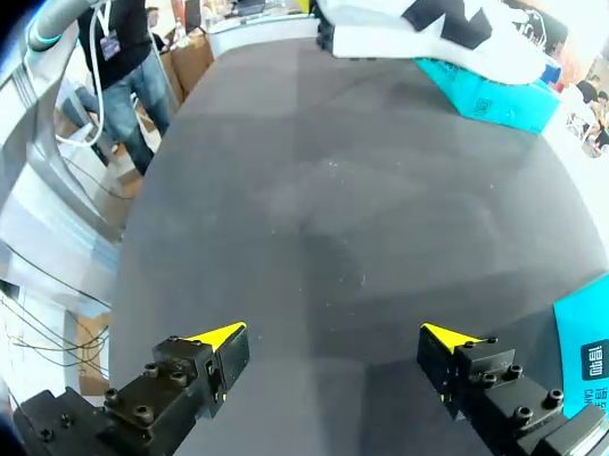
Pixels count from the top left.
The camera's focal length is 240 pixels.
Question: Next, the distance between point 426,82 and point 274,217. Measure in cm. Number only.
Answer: 52.8

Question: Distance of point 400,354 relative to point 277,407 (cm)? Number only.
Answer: 13.8

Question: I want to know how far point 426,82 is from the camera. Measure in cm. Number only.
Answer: 47.3

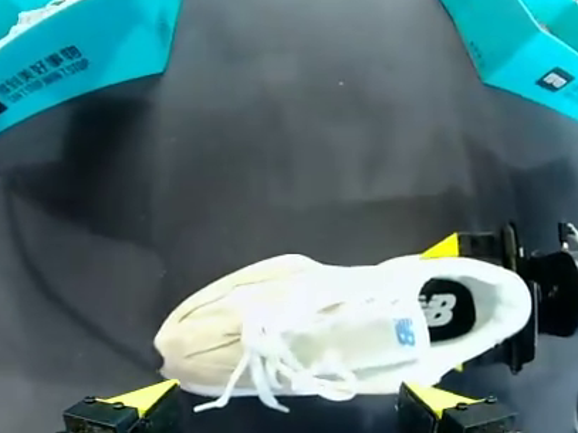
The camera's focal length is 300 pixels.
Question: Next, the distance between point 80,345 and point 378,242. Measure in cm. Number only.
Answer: 32.8

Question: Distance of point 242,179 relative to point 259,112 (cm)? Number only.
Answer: 7.6

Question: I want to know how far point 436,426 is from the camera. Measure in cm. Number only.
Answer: 6.4

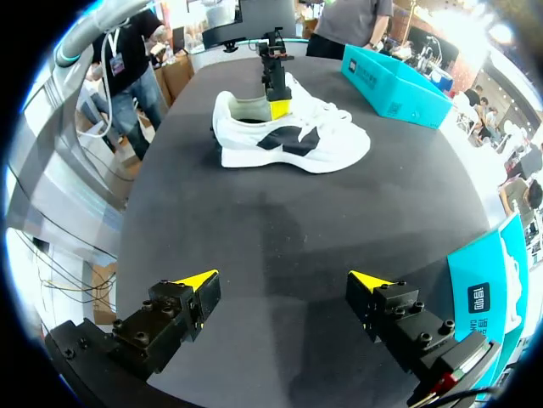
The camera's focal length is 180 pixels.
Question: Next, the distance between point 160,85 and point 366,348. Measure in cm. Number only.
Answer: 227.4

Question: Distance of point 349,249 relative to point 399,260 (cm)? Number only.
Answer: 9.4

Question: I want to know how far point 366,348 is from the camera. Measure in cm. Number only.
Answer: 17.9

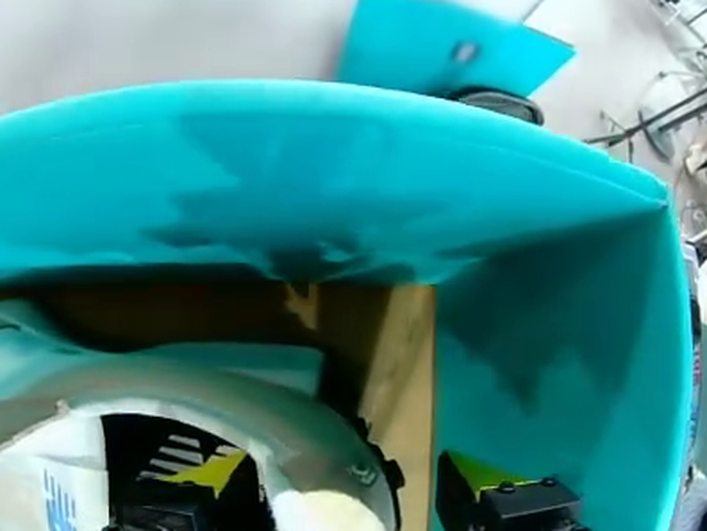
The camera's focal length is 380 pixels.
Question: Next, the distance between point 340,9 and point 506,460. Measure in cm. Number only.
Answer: 68.2

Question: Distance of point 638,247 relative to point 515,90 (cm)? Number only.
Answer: 79.7

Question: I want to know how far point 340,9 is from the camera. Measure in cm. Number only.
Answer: 54.9

